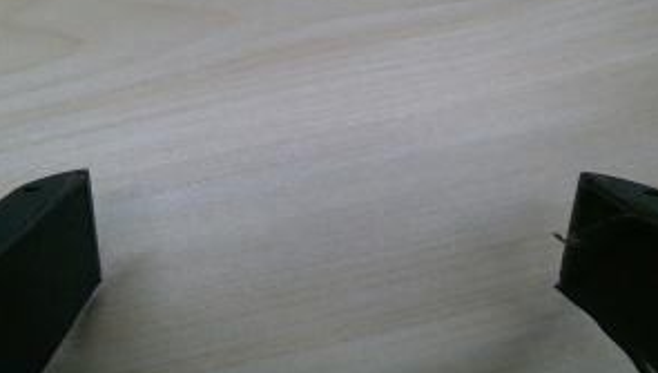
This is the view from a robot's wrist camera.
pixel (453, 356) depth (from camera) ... 10.3 centimeters.
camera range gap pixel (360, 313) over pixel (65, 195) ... 3.2 centimeters.
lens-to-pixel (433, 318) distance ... 10.6 centimeters.
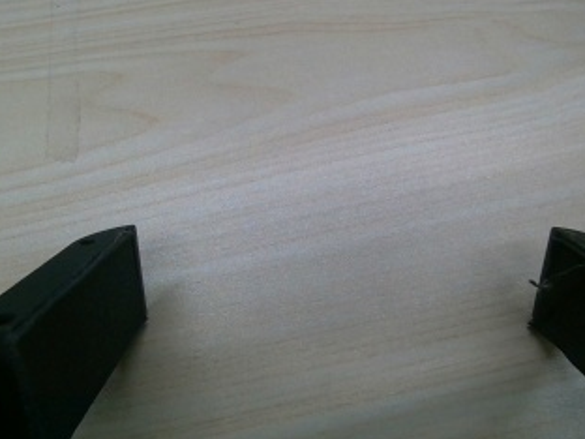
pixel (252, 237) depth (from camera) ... 10.9 centimeters.
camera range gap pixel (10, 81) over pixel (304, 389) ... 4.4 centimeters.
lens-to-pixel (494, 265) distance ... 10.3 centimeters.
